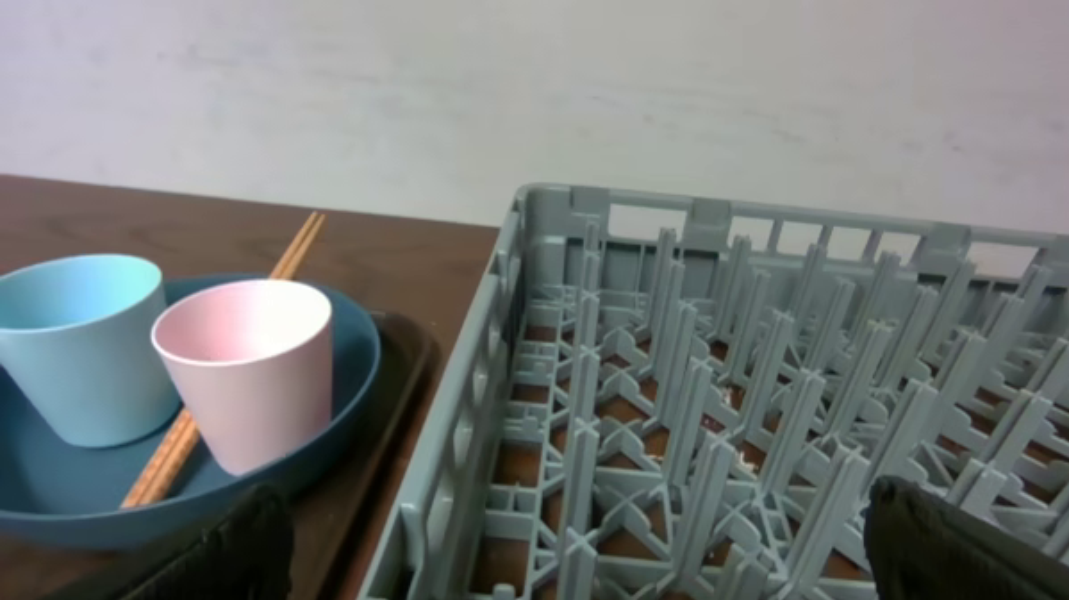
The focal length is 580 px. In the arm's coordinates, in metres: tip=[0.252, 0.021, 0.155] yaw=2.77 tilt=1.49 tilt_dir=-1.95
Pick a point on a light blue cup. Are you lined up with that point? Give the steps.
Light blue cup: pixel (81, 302)
Going straight down, the gripper lands: below the image
Offset right in the image ≈ -0.254 m
Offset up in the image ≈ 0.202 m
Image right, in the arm's axes = (cos(yaw), sin(yaw)) = (cos(2.77), sin(2.77)) = (-0.932, 0.363)
Image up, in the arm's axes = (-sin(yaw), cos(yaw)) = (-0.363, -0.932)
Move = offset right * image right + offset up * image up = -0.254 * (-0.932, 0.363) + 0.202 * (-0.363, -0.932) = (0.163, -0.280) m
New position = tip + move = (0.252, 0.021) + (0.163, -0.280) = (0.415, -0.259) m
Length of the move = sqrt(0.163^2 + (-0.280)^2) = 0.324 m
Lined up (within 0.02 m)? 0.324 >= 0.02, so no
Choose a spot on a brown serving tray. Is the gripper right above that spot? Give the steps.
Brown serving tray: pixel (38, 568)
Going straight down, the gripper lands: below the image
Offset right in the image ≈ -0.223 m
Offset up in the image ≈ 0.099 m
Image right, in the arm's axes = (cos(yaw), sin(yaw)) = (cos(2.77), sin(2.77)) = (-0.932, 0.363)
Image up, in the arm's axes = (-sin(yaw), cos(yaw)) = (-0.363, -0.932)
Move = offset right * image right + offset up * image up = -0.223 * (-0.932, 0.363) + 0.099 * (-0.363, -0.932) = (0.172, -0.173) m
New position = tip + move = (0.252, 0.021) + (0.172, -0.173) = (0.424, -0.152) m
Length of the move = sqrt(0.172^2 + (-0.173)^2) = 0.244 m
Lined up (within 0.02 m)? 0.244 >= 0.02, so no
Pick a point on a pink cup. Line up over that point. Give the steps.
Pink cup: pixel (243, 338)
Going straight down, the gripper lands: below the image
Offset right in the image ≈ -0.167 m
Offset up in the image ≈ 0.194 m
Image right, in the arm's axes = (cos(yaw), sin(yaw)) = (cos(2.77), sin(2.77)) = (-0.932, 0.363)
Image up, in the arm's axes = (-sin(yaw), cos(yaw)) = (-0.363, -0.932)
Move = offset right * image right + offset up * image up = -0.167 * (-0.932, 0.363) + 0.194 * (-0.363, -0.932) = (0.085, -0.241) m
New position = tip + move = (0.252, 0.021) + (0.085, -0.241) = (0.337, -0.220) m
Length of the move = sqrt(0.085^2 + (-0.241)^2) = 0.256 m
Lined up before moving (within 0.02 m)? 0.256 >= 0.02, so no
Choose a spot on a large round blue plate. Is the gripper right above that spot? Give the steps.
Large round blue plate: pixel (65, 483)
Going straight down, the gripper lands: below the image
Offset right in the image ≈ -0.243 m
Offset up in the image ≈ 0.142 m
Image right, in the arm's axes = (cos(yaw), sin(yaw)) = (cos(2.77), sin(2.77)) = (-0.932, 0.363)
Image up, in the arm's axes = (-sin(yaw), cos(yaw)) = (-0.363, -0.932)
Move = offset right * image right + offset up * image up = -0.243 * (-0.932, 0.363) + 0.142 * (-0.363, -0.932) = (0.175, -0.221) m
New position = tip + move = (0.252, 0.021) + (0.175, -0.221) = (0.427, -0.200) m
Length of the move = sqrt(0.175^2 + (-0.221)^2) = 0.282 m
Lined up (within 0.02 m)? 0.282 >= 0.02, so no
